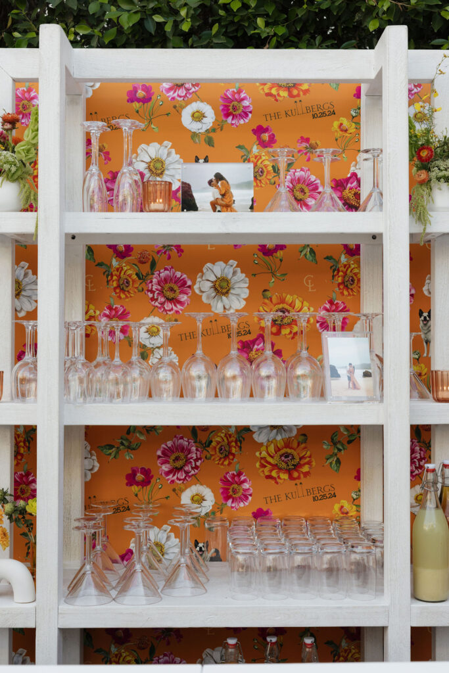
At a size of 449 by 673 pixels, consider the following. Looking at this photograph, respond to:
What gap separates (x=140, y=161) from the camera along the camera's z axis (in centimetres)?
215

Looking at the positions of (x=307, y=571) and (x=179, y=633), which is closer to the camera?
(x=307, y=571)

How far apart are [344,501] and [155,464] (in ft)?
1.95

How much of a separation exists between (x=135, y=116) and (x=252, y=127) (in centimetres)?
37

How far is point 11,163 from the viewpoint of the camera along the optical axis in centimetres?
181

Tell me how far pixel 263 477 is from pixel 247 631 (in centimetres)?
48

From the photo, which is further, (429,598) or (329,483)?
(329,483)

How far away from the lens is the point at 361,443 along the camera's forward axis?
210cm

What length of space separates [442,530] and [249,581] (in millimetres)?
498

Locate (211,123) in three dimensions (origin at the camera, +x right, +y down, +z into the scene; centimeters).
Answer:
(-4, -66, 214)

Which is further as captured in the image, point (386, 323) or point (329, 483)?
point (329, 483)

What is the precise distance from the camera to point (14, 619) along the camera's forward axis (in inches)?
66.3

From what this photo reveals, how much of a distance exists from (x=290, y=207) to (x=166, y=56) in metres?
0.53

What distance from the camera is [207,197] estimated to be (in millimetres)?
1994

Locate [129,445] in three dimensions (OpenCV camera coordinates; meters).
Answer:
(-0.30, 0.34, 2.13)

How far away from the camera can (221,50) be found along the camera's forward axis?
1870 mm

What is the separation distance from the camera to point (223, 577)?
74.9 inches

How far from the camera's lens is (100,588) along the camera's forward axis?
1714 millimetres

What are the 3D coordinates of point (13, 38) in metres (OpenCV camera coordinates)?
(-0.74, -1.05, 2.42)

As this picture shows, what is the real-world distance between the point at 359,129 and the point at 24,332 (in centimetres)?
123

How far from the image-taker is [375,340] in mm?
2031
